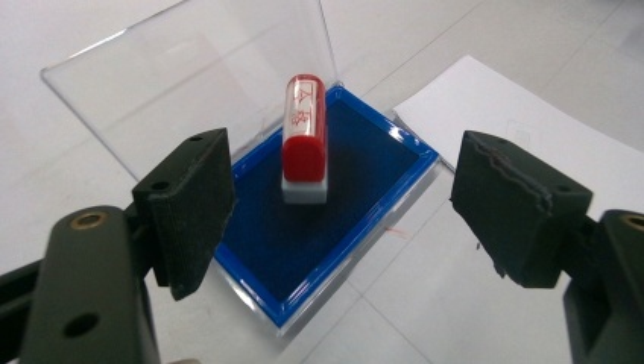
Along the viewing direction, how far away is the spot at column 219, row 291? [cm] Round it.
approx. 17 cm
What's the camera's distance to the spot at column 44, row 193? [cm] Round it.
approx. 19 cm
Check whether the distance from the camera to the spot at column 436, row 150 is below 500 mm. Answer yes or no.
yes
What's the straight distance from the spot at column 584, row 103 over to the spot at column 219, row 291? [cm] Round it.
approx. 28 cm
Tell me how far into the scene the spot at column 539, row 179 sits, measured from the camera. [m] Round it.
approx. 0.08 m
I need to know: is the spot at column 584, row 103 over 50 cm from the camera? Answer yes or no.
no
